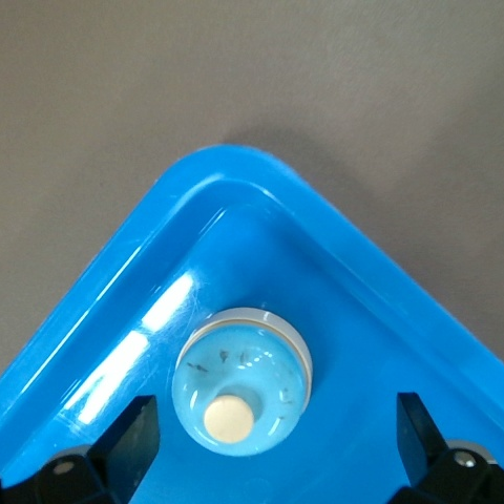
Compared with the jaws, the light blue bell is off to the left.
